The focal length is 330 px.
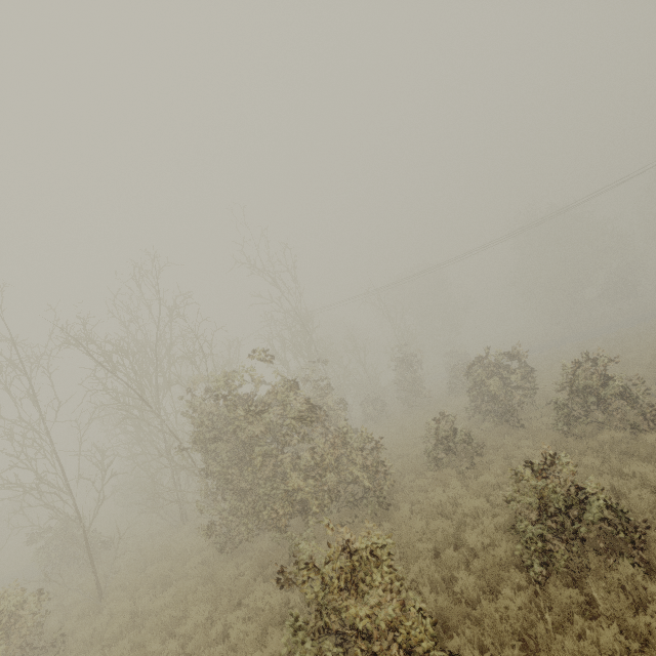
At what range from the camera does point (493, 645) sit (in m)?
5.53

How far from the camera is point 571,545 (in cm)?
669

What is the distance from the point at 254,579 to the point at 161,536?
971 cm

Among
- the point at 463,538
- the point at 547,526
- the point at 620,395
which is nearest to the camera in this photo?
the point at 547,526

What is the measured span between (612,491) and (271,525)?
8977mm

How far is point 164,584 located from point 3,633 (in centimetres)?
419

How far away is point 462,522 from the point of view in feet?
29.3

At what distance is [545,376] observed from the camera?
72.5ft

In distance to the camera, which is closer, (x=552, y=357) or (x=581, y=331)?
(x=552, y=357)

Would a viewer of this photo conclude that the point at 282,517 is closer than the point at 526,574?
No

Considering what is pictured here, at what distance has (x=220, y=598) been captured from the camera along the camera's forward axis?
9164 millimetres

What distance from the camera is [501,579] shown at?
631 cm

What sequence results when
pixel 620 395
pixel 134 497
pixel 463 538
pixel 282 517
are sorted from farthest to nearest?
pixel 134 497, pixel 620 395, pixel 282 517, pixel 463 538

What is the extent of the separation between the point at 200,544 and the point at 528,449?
496 inches

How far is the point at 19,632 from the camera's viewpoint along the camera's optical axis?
8758 mm

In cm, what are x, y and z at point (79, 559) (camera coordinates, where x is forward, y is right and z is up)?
(1474, -1117, -1039)

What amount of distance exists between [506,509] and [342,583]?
527 cm

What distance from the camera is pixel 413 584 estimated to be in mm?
7102

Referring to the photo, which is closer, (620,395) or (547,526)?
(547,526)

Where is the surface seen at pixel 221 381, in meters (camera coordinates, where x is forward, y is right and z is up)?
(8.76, -2.83, -1.44)

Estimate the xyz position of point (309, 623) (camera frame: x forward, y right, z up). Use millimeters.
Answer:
(5125, -296, -4621)
